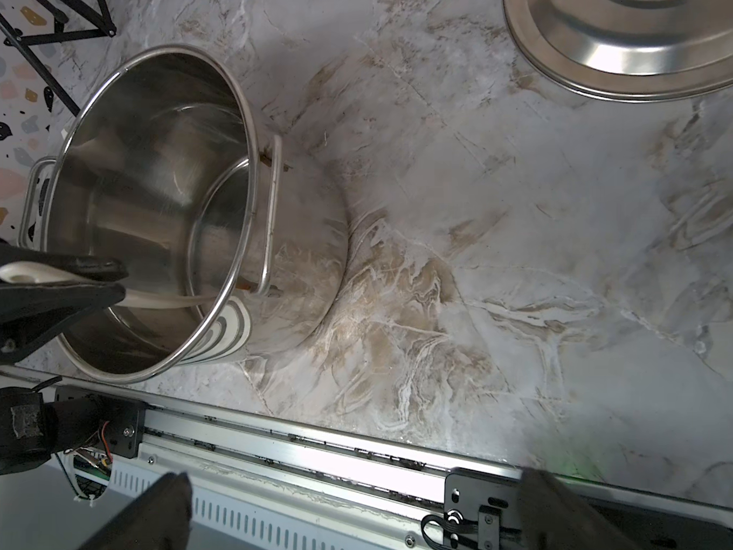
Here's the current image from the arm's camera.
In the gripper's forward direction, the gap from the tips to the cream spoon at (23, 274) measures 9 cm.
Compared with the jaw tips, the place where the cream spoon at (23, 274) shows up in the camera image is higher.
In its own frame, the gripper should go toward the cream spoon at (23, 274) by 16 cm to the left and 2 cm up.
